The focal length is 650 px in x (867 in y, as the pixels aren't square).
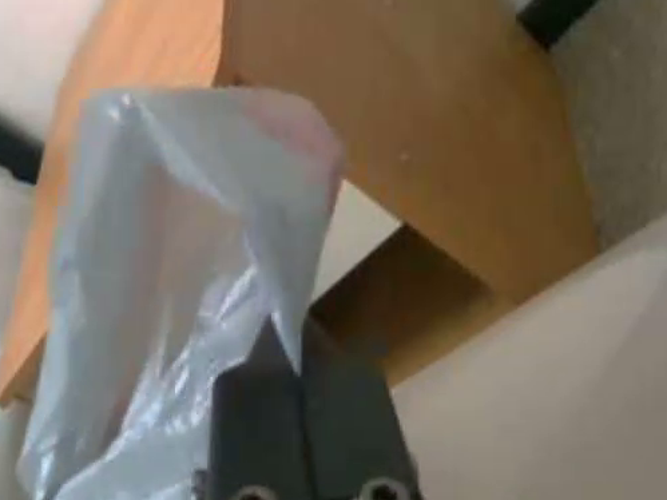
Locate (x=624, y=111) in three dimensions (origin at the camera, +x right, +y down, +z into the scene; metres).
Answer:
(0.286, -0.103, 0.698)

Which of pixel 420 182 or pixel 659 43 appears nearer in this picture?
pixel 420 182

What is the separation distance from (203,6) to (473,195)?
238 mm

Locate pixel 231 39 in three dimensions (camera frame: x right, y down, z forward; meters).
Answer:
(-0.060, -0.091, 0.376)

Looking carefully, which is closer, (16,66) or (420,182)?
(420,182)

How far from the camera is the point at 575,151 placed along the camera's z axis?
728 mm

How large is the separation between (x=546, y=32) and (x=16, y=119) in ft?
2.139

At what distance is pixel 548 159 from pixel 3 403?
54.7 cm

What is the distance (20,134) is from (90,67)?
0.231m

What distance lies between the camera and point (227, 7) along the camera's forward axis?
384 mm

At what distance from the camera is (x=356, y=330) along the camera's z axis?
30.85 inches

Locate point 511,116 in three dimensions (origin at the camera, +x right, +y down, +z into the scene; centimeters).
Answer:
(16.3, -9.3, 64.1)

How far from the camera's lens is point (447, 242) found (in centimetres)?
47.1

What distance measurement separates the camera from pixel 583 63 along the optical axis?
75.2 cm

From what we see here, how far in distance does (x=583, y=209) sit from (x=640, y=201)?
1.94 inches

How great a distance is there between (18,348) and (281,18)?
331 mm

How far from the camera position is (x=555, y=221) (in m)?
0.617

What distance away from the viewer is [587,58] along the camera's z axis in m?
0.750

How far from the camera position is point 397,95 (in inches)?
19.64

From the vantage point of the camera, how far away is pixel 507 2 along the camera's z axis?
76.2 cm
